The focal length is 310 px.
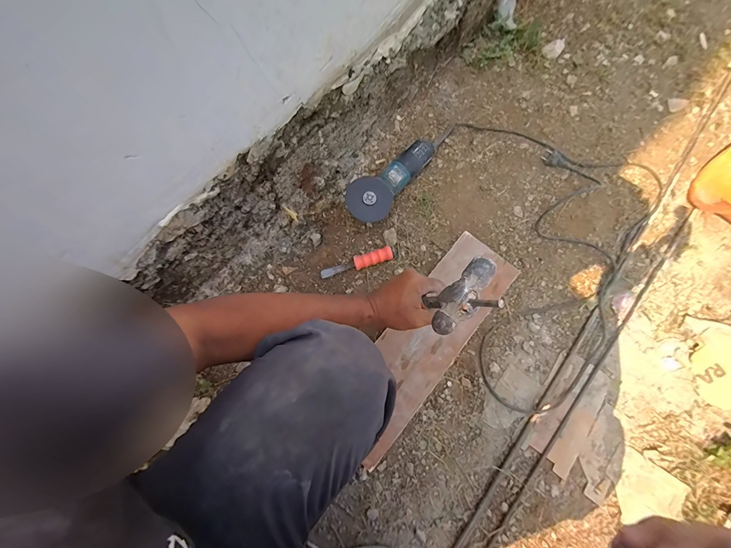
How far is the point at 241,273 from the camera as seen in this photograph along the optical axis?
0.72 meters

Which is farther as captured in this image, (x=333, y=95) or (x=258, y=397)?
(x=333, y=95)

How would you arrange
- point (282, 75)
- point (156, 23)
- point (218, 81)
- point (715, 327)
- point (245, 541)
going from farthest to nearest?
1. point (715, 327)
2. point (282, 75)
3. point (218, 81)
4. point (245, 541)
5. point (156, 23)

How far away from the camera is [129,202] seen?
1.405ft

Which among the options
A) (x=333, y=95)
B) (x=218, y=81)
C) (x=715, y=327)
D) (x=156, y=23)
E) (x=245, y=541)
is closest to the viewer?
(x=156, y=23)

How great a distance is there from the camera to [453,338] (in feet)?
2.21

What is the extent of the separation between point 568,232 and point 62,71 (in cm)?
89.4

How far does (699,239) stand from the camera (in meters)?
0.73

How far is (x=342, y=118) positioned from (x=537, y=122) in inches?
20.47

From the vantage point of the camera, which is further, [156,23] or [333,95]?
[333,95]

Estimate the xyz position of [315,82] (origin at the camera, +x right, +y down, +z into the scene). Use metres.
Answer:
(-0.087, -0.335, 0.541)

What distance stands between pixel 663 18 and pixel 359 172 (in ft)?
3.19

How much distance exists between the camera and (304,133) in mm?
623

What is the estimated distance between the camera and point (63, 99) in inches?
10.63

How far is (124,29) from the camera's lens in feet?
0.89

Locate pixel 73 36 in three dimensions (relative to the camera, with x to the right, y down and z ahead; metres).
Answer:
(-0.222, -0.181, 0.235)

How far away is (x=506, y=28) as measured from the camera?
0.84m

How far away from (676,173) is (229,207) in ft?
3.45

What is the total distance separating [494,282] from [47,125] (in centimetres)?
74.1

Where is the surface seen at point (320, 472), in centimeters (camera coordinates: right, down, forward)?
(-4.4, 19.4, 30.1)

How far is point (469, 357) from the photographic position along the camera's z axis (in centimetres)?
67.5

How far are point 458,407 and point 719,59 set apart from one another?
118.1cm
